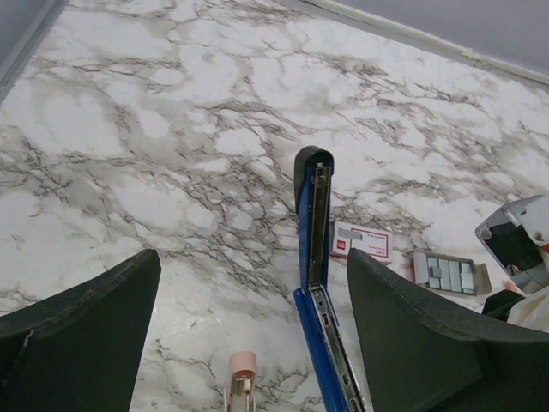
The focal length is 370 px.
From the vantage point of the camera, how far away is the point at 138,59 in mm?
461

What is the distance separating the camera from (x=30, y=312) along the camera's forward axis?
84 millimetres

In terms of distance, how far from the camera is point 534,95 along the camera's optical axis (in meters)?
0.569

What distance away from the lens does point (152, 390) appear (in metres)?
0.328

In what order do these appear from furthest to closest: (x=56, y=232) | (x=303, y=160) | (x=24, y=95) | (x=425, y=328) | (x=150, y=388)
(x=24, y=95), (x=56, y=232), (x=150, y=388), (x=303, y=160), (x=425, y=328)

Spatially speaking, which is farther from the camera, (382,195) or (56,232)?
(382,195)

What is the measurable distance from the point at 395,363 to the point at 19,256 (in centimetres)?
37.6

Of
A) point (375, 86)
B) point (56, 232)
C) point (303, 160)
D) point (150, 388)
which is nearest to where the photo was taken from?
point (303, 160)

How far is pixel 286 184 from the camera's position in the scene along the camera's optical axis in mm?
431

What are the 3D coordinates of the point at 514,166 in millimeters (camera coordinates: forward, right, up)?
(506, 326, 53)

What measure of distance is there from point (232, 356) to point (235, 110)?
0.289m

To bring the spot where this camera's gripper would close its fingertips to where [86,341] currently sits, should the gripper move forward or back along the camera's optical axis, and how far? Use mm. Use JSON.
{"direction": "back", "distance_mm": 62}

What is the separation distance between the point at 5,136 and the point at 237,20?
0.324 m

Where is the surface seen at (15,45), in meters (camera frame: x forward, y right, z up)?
(0.454, -0.321, 0.199)

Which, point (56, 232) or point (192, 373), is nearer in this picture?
point (192, 373)

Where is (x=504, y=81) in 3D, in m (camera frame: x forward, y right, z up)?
(0.569, 0.352, 0.191)

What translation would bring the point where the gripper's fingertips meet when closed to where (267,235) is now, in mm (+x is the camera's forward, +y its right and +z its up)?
(255, 1, -12)

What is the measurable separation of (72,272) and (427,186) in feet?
1.351

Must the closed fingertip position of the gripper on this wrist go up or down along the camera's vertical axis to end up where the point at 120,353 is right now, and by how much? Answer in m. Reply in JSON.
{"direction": "down", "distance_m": 0.022}

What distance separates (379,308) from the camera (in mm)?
107

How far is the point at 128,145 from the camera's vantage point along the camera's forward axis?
1.356 feet

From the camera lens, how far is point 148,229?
382 mm

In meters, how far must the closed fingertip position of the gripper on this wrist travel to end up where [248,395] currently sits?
0.222

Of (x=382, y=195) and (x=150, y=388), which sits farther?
(x=382, y=195)

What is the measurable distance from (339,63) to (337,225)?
0.817ft

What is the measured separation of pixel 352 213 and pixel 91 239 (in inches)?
11.14

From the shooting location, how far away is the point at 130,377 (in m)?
0.116
